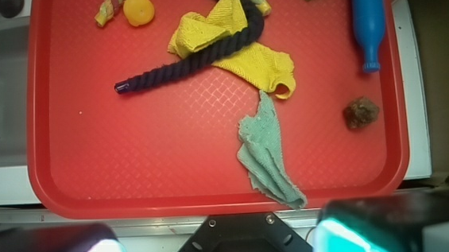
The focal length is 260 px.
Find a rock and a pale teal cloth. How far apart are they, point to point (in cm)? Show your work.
Rock: at (362, 111), depth ≈ 26.1 cm
Pale teal cloth: at (267, 155), depth ≈ 25.2 cm
Offset across the image ≈ 10.8 cm
Depth offset = 26.1 - 25.2 = 0.9 cm
Total distance = √(offset across the image² + depth offset²) = √(10.8² + 0.9²) = 10.8 cm
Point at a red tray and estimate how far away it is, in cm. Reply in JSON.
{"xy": [181, 183], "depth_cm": 27.7}
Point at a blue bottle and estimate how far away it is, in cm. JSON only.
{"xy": [367, 19], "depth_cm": 27.0}
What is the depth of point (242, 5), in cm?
27.6
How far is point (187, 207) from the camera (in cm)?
26.3
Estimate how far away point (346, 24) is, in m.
0.296
